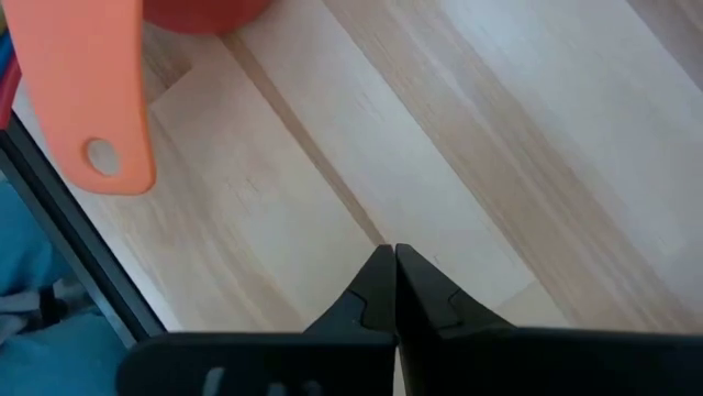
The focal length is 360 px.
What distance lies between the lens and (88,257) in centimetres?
16.2

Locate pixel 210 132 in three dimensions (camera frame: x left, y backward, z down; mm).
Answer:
(64, -153, -29)

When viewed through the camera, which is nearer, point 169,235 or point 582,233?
point 582,233

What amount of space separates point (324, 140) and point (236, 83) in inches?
1.82

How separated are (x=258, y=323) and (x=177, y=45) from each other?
12.7 cm

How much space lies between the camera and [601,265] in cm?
13.6

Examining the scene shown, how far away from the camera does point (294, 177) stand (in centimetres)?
14.9

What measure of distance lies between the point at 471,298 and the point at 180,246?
0.436 ft

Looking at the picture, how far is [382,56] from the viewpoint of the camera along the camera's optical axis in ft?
0.471

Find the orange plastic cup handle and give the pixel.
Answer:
[95,94]

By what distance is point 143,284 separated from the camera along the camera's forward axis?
159 millimetres

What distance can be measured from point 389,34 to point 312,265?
10.0 cm

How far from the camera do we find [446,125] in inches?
5.56

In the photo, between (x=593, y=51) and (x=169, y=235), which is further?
(x=169, y=235)

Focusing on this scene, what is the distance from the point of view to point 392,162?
0.472 feet

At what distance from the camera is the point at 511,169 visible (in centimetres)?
13.9

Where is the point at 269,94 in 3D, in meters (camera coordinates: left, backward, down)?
(0.037, -0.150, -0.045)

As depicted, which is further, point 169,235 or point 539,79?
point 169,235
